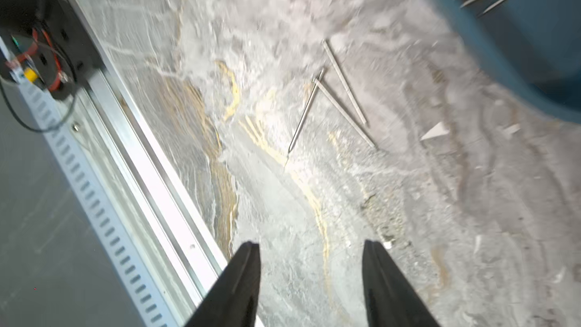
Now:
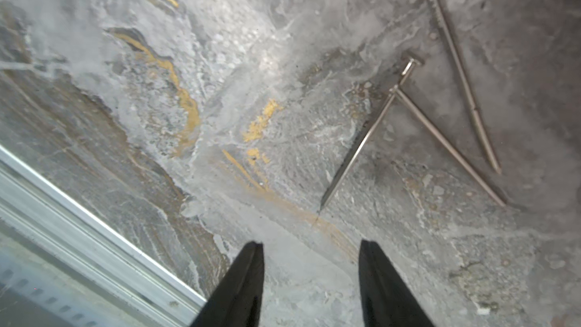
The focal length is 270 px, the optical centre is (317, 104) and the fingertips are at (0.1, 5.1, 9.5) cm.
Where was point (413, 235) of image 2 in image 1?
[336, 173]
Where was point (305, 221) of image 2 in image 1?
[281, 163]
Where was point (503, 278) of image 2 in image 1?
[391, 209]
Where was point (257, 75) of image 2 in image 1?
[266, 78]
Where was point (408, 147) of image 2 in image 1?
[328, 114]
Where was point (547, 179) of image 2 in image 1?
[392, 132]
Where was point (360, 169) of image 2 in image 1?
[307, 127]
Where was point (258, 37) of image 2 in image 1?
[268, 63]
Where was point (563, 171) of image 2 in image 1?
[397, 127]
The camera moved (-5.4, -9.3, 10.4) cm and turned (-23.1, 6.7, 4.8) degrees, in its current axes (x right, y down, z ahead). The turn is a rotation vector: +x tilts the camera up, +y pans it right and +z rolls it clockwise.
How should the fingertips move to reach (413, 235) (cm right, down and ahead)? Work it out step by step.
Same point in image 1: (336, 173)
Lens distortion: small
With the camera's turn undone = (336, 173) rotated by (23.1, -6.7, -4.8) degrees = (305, 62)
Disparity in y = 62 − 235 = -173 px
Pixels from centre = 62 − 104 = -42 px
Depth = (focal length × move down − pixels from centre × move ahead) ÷ disparity = (270 × (-9.3) − (-42) × 10.4) ÷ (-173) = (-2511 − (-436.8)) ÷ (-173) = -2074.2 ÷ (-173) = 12.0 cm
Right of the camera ≈ 4.3 cm
Down from the camera ≈ 5.5 cm
Offset = (right, down, depth) − fingertips = (4.3, 5.5, 12.0) − (0.1, 5.1, 9.5) = (4.2, 0.4, 2.5) cm
Between the fingers? no
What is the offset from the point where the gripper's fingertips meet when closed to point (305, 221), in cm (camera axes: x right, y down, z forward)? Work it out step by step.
Same point in image 1: (281, 163)
Lens distortion: small
With the camera's turn undone = (281, 163) rotated by (23.1, -6.7, -4.8) degrees = (249, 57)
Disparity in y = 57 − 221 = -164 px
Pixels from centre = 57 − 104 = -47 px
Depth = (focal length × move down − pixels from centre × move ahead) ÷ disparity = (270 × (-9.3) − (-47) × 10.4) ÷ (-164) = (-2511 − (-488.8)) ÷ (-164) = -2022.2 ÷ (-164) = 12.3 cm
Right of the camera ≈ -0.6 cm
Down from the camera ≈ 5.0 cm
Offset = (right, down, depth) − fingertips = (-0.6, 5.0, 12.3) − (0.1, 5.1, 9.5) = (-0.7, -0.1, 2.8) cm
Between the fingers? no
